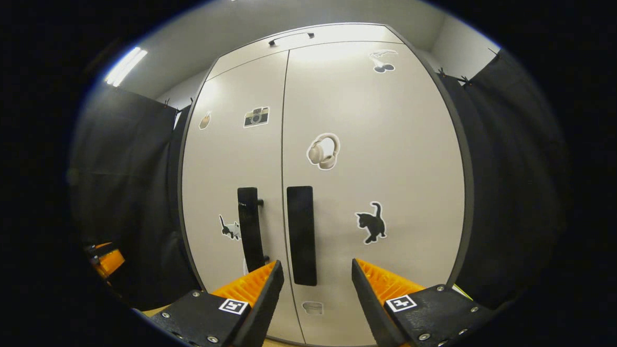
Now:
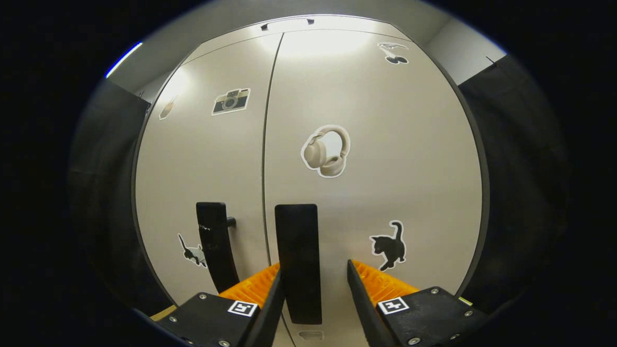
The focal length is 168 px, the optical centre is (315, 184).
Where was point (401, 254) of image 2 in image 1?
[381, 230]
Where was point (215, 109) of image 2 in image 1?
[245, 123]
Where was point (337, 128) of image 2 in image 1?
[331, 135]
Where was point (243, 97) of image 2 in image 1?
[265, 114]
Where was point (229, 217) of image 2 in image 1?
[258, 198]
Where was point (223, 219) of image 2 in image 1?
[253, 197]
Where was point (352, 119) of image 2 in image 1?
[344, 126]
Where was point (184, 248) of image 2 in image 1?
[223, 225]
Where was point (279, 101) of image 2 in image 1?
[291, 114]
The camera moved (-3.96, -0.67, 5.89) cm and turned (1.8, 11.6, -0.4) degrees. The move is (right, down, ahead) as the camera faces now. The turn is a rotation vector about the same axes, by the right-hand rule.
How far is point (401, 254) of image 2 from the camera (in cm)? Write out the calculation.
Same point in image 1: (381, 230)
Lens distortion: too large to triangulate
Depth ≈ 13.9 cm
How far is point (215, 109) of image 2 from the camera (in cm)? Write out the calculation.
Same point in image 1: (245, 123)
Lens distortion: too large to triangulate
Depth ≈ 15.6 cm
